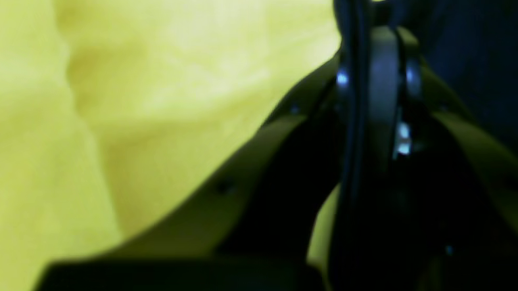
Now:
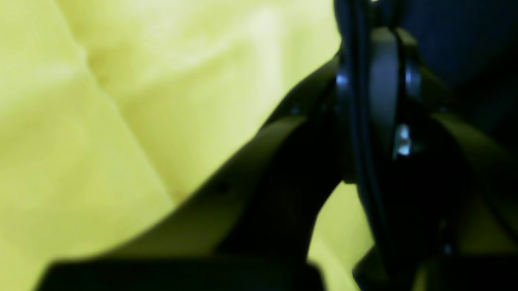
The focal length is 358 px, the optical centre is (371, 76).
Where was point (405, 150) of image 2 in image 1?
moved
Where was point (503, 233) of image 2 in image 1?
on the gripper
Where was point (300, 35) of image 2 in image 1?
hidden
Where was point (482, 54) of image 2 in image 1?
out of view
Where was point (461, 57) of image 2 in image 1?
out of view
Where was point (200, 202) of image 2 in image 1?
on the gripper
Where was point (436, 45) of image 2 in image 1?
out of view
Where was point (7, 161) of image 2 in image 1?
out of view
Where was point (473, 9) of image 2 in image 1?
out of view
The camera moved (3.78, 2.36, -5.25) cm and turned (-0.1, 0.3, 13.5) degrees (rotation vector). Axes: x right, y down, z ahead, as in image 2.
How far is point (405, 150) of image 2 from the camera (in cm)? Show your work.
Match in image 1: it moved, so can't triangulate
Depth by eye ~ 9.7 cm
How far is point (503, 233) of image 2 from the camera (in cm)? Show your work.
Match in image 1: it moves with the camera, so can't triangulate
Depth by eye ~ 5.6 cm
